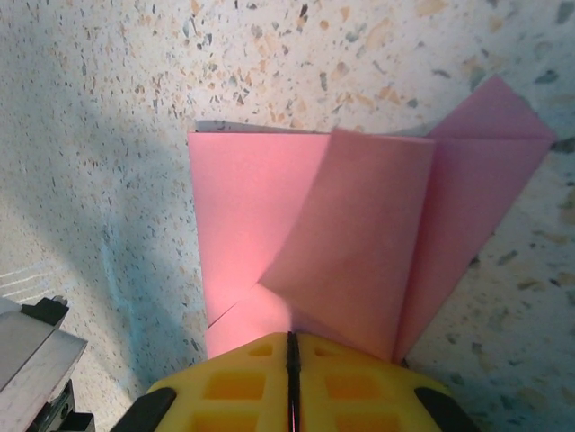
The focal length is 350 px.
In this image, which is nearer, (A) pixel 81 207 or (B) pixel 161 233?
(B) pixel 161 233

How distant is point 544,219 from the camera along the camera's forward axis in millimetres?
52

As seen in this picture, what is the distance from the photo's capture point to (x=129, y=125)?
127mm

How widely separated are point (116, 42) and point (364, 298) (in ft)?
0.39

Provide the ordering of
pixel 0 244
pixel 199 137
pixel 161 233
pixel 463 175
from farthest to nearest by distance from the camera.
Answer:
pixel 0 244, pixel 161 233, pixel 199 137, pixel 463 175

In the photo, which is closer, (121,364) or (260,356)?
(260,356)

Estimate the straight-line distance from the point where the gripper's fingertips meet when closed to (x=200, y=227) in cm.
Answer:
4.7

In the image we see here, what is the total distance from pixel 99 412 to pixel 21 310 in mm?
200

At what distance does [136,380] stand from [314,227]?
0.16 m

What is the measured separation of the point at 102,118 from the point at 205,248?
74 mm

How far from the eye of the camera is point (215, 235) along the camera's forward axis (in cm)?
10.7

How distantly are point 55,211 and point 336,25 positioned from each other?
0.21 m

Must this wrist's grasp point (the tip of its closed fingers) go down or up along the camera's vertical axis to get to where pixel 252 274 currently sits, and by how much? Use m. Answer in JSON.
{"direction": "up", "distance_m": 0.019}

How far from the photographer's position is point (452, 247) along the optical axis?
2.44 inches

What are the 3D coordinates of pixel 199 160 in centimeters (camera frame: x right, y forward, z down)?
(-2.6, 10.4, -1.7)

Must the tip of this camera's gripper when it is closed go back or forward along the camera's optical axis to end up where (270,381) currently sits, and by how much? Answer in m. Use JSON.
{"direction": "back", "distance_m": 0.027}

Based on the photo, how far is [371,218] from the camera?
0.07m

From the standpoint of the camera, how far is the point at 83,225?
0.18 metres

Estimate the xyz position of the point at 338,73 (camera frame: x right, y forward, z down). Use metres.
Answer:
(0.010, 0.069, -0.029)

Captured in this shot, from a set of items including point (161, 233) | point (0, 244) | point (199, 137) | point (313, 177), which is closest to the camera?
point (313, 177)

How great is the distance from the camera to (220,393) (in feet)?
0.23

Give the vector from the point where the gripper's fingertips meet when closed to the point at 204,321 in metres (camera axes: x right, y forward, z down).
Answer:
(-0.031, 0.031, 0.001)

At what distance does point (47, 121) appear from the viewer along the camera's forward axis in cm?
18.3

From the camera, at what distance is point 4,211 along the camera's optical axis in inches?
11.95

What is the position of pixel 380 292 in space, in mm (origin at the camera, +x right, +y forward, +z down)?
(19, 73, 15)

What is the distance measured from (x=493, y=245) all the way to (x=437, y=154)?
18 mm
